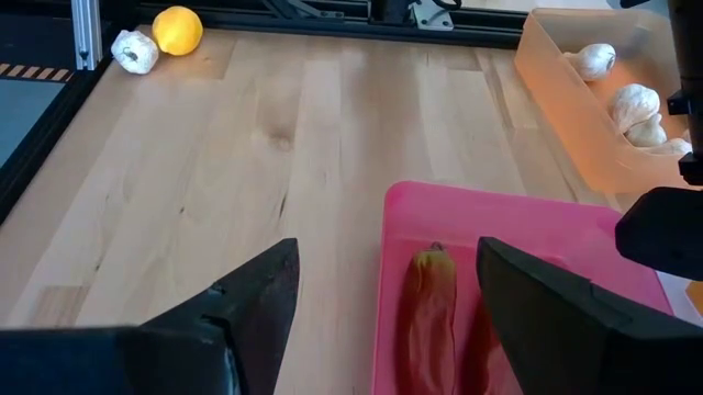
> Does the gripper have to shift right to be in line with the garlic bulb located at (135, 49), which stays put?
No.
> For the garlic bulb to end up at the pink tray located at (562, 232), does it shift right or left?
Right.
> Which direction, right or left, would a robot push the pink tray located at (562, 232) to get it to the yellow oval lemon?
Left.
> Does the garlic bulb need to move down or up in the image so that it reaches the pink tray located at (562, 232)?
Down.
